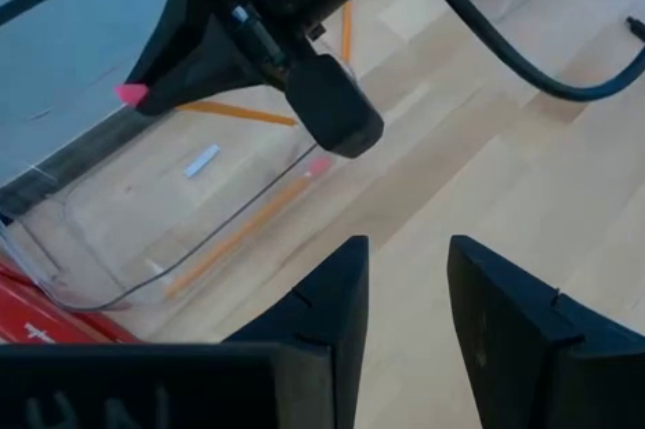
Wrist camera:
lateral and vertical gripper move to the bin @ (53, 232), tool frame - 29 centimetres left, 12 centimetres down
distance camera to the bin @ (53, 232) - 39 centimetres
